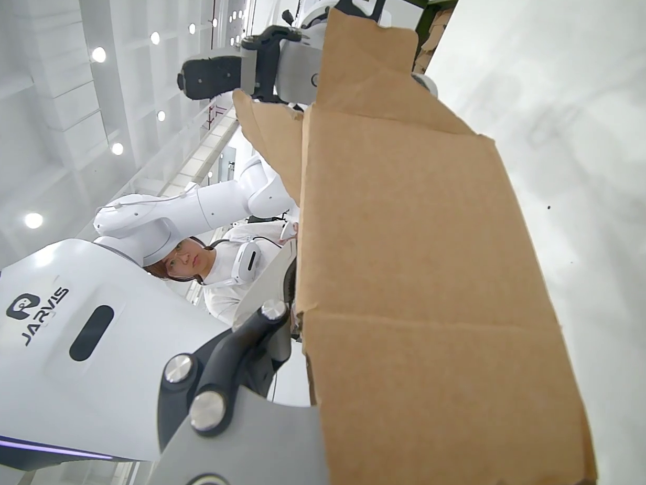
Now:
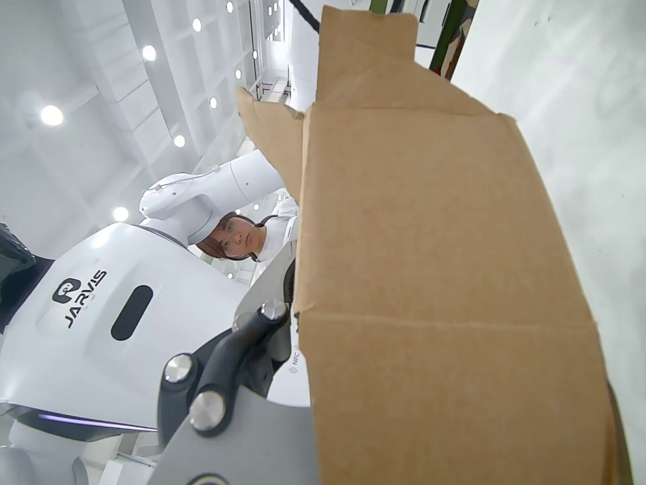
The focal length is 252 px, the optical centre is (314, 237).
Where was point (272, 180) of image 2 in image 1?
[237, 211]
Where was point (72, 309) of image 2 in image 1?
[30, 326]
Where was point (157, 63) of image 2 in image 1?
[105, 66]
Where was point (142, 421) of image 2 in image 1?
[95, 446]
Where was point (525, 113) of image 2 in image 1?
hidden
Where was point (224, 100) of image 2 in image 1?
[173, 115]
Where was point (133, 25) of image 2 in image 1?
[86, 24]
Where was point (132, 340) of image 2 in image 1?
[90, 361]
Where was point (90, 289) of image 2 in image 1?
[51, 306]
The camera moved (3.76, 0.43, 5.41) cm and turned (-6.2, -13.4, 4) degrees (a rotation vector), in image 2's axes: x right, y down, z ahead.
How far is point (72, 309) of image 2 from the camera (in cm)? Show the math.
Match in image 1: (30, 326)
Lens distortion: too large to triangulate
Estimated depth ≈ 26.8 cm
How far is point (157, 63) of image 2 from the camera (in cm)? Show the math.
Match in image 1: (105, 66)
Lens distortion: too large to triangulate
Estimated depth ≈ 392.9 cm
